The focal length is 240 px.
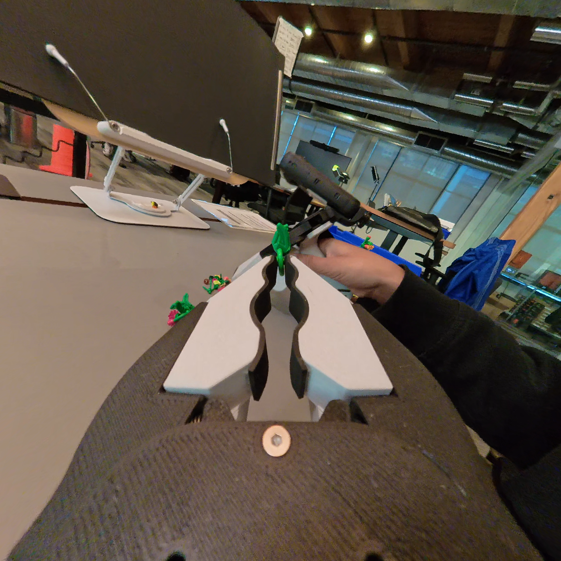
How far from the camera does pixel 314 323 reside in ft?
0.281

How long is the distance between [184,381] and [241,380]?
0.62 inches

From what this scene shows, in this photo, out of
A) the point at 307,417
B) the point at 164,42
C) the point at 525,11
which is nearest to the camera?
the point at 307,417

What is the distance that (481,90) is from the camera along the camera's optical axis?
11.305 feet

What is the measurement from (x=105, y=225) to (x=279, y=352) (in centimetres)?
34.0

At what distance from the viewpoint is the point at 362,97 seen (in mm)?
4798

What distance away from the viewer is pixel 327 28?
12.703 feet

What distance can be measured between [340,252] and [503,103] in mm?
4853

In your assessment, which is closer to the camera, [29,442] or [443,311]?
[29,442]

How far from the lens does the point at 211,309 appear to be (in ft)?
0.300

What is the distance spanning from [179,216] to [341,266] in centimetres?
41.8

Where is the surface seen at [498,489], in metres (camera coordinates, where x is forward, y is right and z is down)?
(0.236, 0.218, 0.209)

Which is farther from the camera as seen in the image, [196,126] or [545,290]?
[545,290]

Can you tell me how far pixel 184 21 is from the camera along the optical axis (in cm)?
38.0

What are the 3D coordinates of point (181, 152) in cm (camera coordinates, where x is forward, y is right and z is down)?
(39.2, -16.5, -21.3)

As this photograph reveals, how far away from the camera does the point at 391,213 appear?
1.666 meters

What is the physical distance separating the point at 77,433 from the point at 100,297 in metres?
0.138

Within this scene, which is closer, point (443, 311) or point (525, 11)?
point (443, 311)

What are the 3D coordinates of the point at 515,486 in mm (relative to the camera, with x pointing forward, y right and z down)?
(222, 221, 194)

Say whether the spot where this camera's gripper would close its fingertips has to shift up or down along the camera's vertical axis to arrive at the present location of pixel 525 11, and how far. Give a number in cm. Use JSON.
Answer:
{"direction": "up", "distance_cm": 206.2}

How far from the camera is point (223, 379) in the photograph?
0.066m

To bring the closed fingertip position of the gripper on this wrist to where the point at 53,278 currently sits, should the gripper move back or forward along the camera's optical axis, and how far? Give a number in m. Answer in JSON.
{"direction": "forward", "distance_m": 0.081}

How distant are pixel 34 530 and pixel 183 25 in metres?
0.579

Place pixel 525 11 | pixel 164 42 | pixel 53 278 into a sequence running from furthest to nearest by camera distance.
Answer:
1. pixel 525 11
2. pixel 164 42
3. pixel 53 278

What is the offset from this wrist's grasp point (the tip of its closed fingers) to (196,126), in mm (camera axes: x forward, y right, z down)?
(267, -150, -260)

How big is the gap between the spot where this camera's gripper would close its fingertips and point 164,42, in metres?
0.449

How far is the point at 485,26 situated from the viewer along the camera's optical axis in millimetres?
2710
